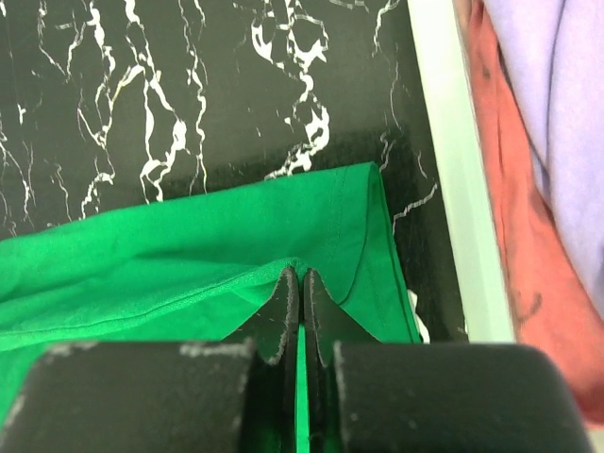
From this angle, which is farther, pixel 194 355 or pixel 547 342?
pixel 547 342

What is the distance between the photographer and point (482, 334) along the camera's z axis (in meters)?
0.124

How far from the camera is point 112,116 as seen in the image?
0.290 metres

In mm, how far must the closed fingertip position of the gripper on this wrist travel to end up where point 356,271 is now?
86

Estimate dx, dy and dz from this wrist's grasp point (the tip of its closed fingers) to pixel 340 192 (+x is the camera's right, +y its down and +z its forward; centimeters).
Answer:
(2.4, -4.4, 8.6)

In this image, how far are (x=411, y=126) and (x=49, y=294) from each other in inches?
11.79

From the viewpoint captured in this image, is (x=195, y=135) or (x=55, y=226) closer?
(x=195, y=135)

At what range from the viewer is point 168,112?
276 millimetres

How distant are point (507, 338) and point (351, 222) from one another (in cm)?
12.2

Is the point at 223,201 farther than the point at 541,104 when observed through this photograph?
Yes

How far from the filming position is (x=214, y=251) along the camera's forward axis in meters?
0.258

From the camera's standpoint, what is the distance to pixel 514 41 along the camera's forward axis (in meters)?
0.148

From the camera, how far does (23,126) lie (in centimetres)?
31.5

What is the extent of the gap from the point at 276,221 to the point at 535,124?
15.3cm

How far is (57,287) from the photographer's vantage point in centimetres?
29.5

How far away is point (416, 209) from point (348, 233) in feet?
0.147

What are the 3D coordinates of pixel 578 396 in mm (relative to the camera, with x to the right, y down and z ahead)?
(116, 71, 156)

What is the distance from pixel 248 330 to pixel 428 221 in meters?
0.170

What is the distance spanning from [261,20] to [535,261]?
227 millimetres

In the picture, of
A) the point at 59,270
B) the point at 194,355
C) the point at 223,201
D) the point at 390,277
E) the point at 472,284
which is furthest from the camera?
the point at 59,270

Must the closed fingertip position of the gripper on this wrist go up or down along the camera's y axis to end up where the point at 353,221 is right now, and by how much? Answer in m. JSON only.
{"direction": "up", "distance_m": 0.025}

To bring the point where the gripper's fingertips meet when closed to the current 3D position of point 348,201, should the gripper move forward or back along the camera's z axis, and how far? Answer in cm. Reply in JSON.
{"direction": "forward", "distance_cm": 8.4}

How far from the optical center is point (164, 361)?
33 millimetres

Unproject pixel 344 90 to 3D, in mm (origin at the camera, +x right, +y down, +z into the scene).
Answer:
(25, -92, 240)

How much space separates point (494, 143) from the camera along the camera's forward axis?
159 millimetres

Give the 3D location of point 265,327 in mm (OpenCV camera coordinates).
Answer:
(-10, 23, 88)

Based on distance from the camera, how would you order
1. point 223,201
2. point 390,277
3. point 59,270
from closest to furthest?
1. point 390,277
2. point 223,201
3. point 59,270
